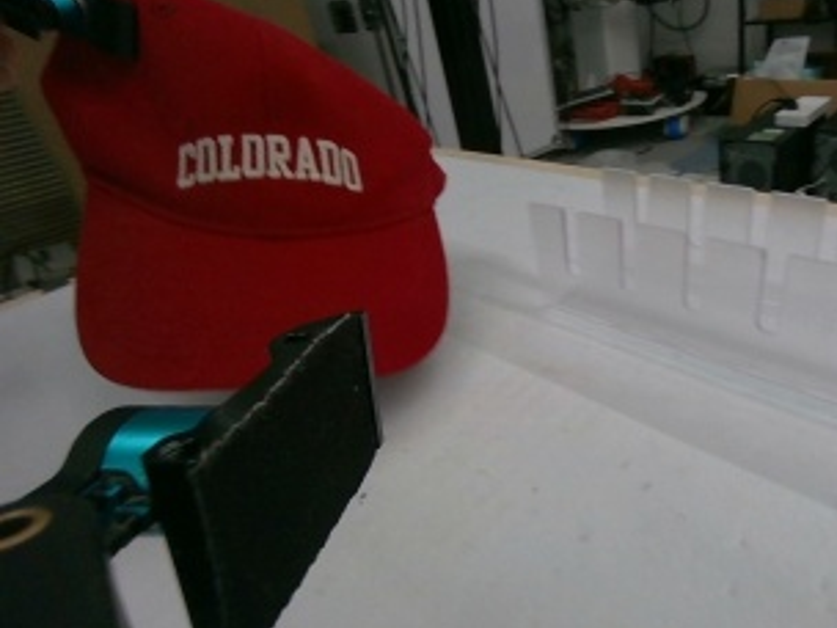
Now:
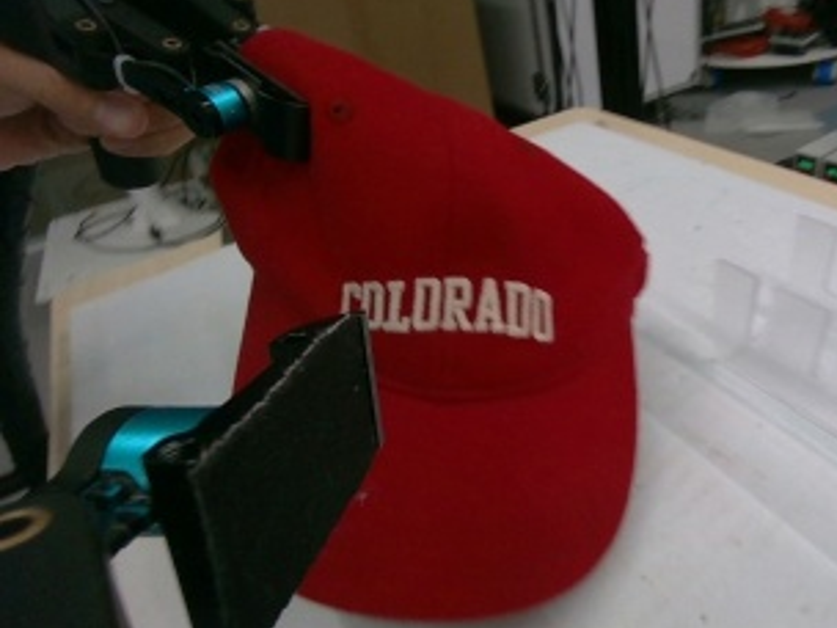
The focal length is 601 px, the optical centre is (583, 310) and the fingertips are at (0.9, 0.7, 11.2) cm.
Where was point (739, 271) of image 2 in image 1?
[549, 211]
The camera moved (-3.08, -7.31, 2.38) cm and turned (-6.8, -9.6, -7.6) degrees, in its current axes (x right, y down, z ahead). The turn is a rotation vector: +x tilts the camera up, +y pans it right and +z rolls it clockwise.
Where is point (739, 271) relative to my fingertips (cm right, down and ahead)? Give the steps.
Same point in image 1: (549, 211)
Lens distortion: small
Corrected for the turn = (549, 211) rotated by (6.8, 9.6, 7.6) degrees = (669, 138)
Parallax in y = 138 - 271 = -133 px
Pixels from centre = 138 - 310 = -172 px
Depth = (focal length * move down - pixels from centre * move ahead) / parallax = (601 * (-7.31) - (-172) * 2.38) / (-133) = (-4393.31 - (-409.36)) / (-133) = -3983.95 / (-133) = 30.0 cm
Right of the camera = (x - centre x) * depth / focal length = (739 - 583) * 30.0 / 601 = 7.8 cm
Down from the camera = (y - centre y) * depth / focal length = (271 - 310) * 30.0 / 601 = -1.9 cm
Offset = (right, down, depth) - fingertips = (7.8, -1.9, 30.0) - (0.9, 0.7, 11.2) = (6.9, -2.6, 18.8) cm
Between the fingers? no
